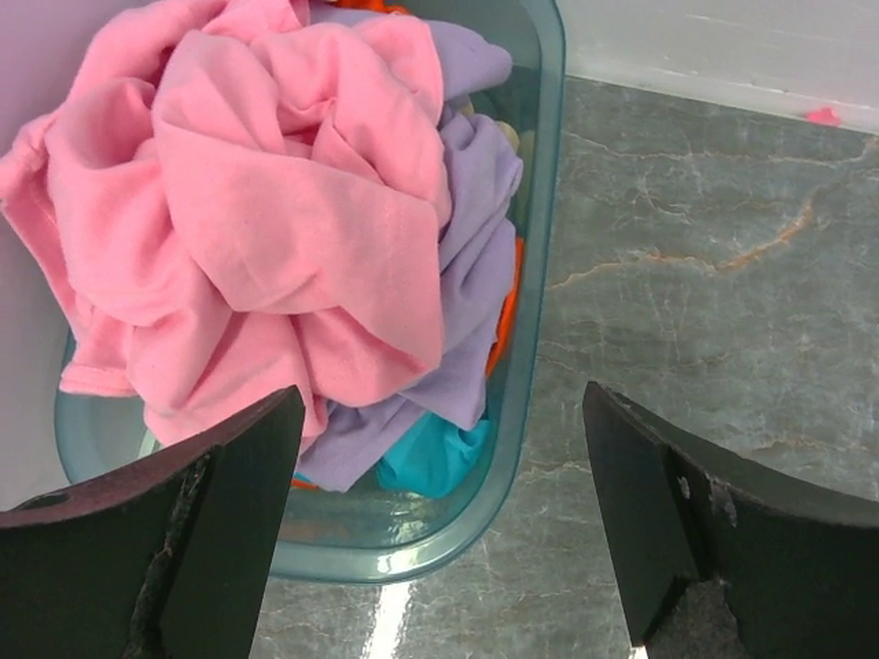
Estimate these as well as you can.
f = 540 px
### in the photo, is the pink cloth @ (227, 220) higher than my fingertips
Yes

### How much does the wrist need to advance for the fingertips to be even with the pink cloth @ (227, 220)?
About 63 mm

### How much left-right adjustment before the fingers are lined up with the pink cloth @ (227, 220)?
Left: 72 mm

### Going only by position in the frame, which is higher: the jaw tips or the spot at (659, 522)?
The jaw tips

